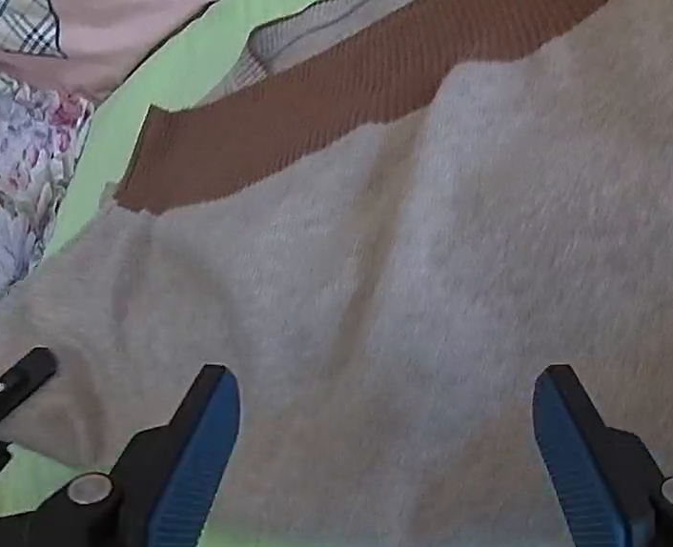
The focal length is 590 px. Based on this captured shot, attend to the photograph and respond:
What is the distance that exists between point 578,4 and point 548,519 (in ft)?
0.645

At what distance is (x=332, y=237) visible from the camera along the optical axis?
0.794ft

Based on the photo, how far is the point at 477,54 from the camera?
23.7 centimetres

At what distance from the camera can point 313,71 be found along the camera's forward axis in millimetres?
329

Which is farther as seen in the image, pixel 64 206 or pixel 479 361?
pixel 64 206

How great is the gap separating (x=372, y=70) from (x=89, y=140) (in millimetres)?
495

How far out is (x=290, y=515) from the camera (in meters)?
0.210

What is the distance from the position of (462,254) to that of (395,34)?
0.156 metres

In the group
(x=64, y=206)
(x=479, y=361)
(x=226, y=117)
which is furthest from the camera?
(x=64, y=206)

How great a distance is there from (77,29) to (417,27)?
0.470 metres

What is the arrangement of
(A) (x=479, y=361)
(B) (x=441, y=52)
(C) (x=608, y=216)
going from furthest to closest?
1. (B) (x=441, y=52)
2. (A) (x=479, y=361)
3. (C) (x=608, y=216)

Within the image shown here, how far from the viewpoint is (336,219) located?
0.247 metres

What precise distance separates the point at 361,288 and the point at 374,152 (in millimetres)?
70

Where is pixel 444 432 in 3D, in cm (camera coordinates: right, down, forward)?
(3.4, 5.1, 17.9)

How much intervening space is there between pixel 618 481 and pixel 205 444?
2.67 inches

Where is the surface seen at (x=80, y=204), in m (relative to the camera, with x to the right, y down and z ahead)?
(-0.279, -0.070, 0.592)

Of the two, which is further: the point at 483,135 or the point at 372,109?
the point at 372,109

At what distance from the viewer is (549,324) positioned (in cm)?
16.5

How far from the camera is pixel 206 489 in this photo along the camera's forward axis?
0.313ft

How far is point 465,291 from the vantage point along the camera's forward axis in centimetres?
18.6

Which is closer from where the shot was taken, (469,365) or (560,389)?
(560,389)

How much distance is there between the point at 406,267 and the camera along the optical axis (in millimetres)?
200

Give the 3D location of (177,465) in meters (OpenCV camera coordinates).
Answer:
(-0.025, 0.031, 0.088)
